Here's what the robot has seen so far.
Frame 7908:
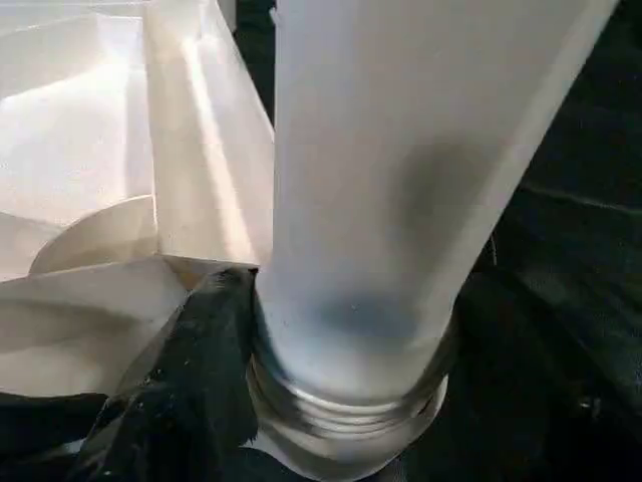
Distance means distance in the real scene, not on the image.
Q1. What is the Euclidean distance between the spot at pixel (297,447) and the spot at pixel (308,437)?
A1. 0.3 cm

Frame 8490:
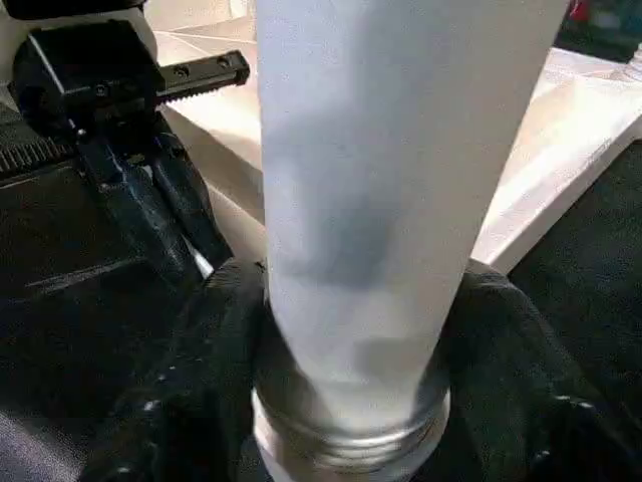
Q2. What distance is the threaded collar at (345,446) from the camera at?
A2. 9.0 cm

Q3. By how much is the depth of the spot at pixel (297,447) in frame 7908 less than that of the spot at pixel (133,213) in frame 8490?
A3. 10.0 cm

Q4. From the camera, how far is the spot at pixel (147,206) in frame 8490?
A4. 18.9 cm

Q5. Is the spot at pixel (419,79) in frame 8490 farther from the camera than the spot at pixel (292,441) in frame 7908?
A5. no

